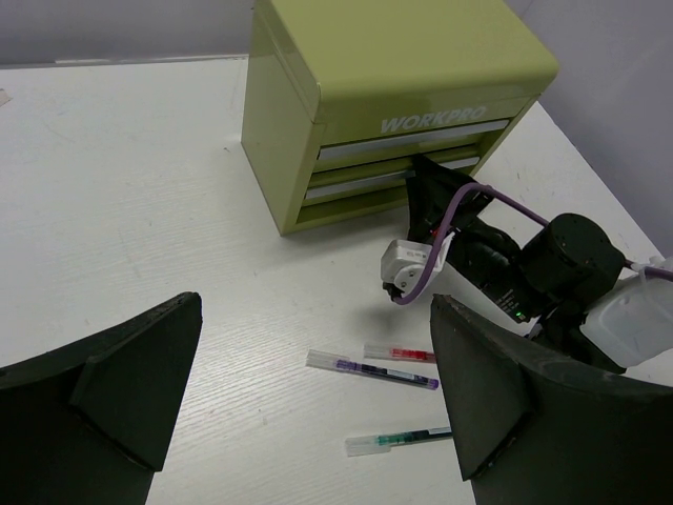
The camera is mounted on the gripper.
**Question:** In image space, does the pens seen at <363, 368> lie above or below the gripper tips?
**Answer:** Below.

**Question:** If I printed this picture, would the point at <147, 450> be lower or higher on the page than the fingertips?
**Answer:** Lower.

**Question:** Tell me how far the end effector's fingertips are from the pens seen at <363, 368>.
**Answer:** 29.3 cm.

